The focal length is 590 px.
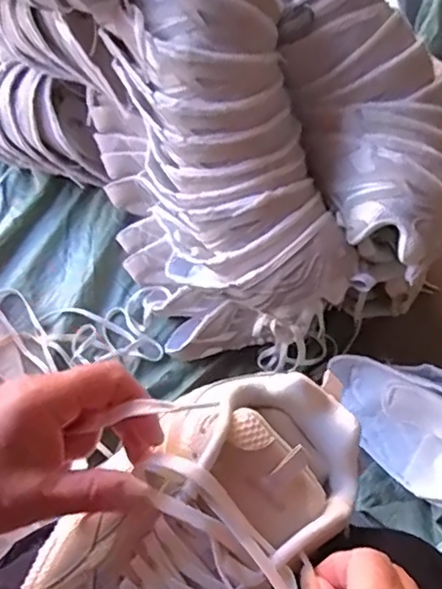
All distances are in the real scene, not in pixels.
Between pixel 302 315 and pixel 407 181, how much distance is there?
17.4 cm

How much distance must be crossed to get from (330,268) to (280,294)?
0.204ft

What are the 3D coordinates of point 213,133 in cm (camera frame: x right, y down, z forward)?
(-0.8, -15.4, 62.4)

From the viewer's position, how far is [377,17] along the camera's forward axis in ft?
2.256

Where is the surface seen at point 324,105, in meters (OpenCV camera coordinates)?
(0.111, -0.194, 0.675)

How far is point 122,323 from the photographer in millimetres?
874

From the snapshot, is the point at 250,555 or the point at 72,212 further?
the point at 72,212

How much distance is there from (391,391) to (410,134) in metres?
0.300

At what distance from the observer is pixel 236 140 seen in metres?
0.628

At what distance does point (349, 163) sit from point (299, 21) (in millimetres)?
150

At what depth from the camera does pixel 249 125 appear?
629mm

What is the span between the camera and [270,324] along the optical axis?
0.704 meters

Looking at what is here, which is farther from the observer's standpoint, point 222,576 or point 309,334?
point 309,334

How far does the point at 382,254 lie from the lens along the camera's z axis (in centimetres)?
70.3

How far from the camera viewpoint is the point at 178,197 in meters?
0.664

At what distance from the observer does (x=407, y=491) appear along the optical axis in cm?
72.1

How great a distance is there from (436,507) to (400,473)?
0.062 meters

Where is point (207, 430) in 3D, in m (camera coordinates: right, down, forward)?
(-0.007, 0.072, 0.298)

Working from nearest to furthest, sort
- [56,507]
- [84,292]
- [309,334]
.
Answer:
[56,507] → [309,334] → [84,292]

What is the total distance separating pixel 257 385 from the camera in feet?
1.136

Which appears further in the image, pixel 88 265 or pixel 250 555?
pixel 88 265

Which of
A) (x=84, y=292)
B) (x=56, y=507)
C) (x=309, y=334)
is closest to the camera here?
(x=56, y=507)

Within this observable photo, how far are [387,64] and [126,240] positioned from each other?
410mm
